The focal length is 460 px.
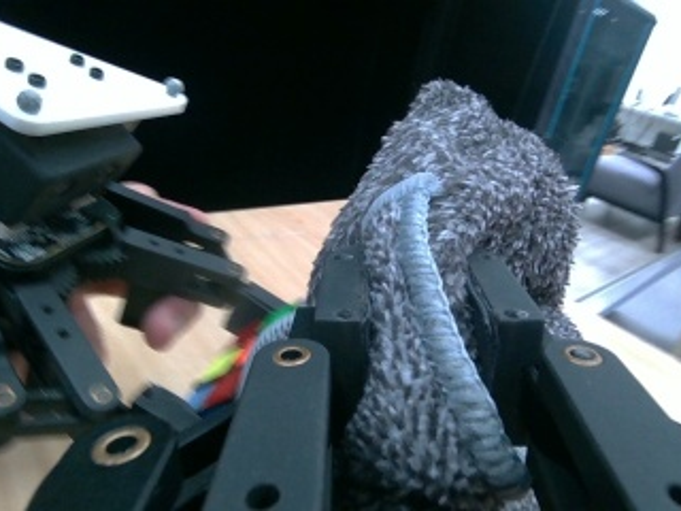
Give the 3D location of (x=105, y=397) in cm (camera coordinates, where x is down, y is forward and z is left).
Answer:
(4.0, 13.4, 6.6)

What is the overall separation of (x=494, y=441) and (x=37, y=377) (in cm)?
13.7

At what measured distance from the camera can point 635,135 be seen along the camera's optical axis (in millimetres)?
3884

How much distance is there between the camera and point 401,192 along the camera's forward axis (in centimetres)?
9.6

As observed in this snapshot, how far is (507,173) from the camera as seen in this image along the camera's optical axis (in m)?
0.109

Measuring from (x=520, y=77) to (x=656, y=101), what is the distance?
11.074ft

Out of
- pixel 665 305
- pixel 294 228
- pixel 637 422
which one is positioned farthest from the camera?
pixel 665 305

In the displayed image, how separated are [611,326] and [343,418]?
501 mm

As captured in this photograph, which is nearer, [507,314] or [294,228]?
[507,314]

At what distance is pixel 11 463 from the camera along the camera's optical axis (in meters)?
0.245

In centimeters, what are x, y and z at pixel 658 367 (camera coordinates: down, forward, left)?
(10.8, 42.6, -30.8)

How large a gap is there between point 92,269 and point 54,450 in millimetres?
141

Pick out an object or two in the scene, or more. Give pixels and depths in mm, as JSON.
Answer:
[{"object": "cloth", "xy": [454, 265], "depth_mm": 88}]

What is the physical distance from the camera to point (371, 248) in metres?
0.090

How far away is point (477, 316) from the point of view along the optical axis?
3.18 inches

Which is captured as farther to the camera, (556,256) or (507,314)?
(556,256)

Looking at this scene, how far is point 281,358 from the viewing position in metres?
0.070

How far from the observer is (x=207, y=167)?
102.3 centimetres
